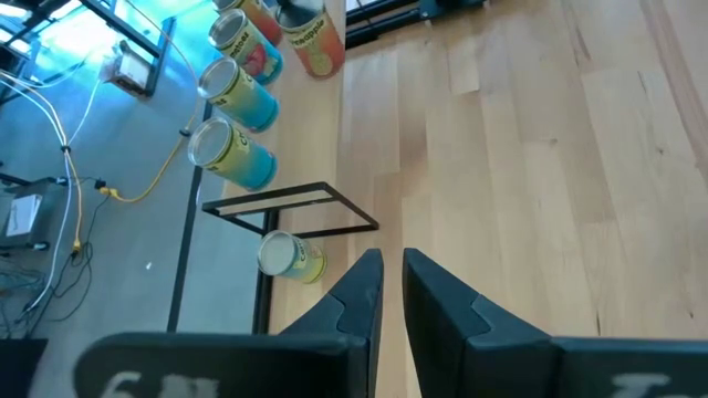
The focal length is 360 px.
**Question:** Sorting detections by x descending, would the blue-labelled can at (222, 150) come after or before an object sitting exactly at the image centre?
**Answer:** after

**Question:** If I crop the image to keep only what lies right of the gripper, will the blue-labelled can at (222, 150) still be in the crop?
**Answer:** no

